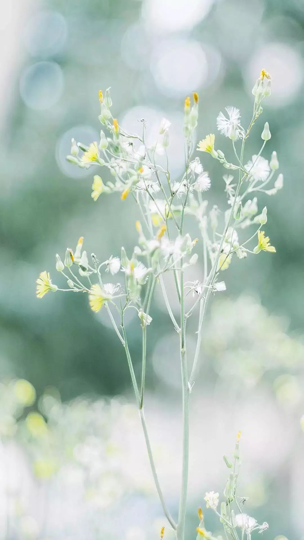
the slender green stem at (146, 431) tip-to-tip length = 0.09 m
depth of the slender green stem at (146, 431) = 0.24 m
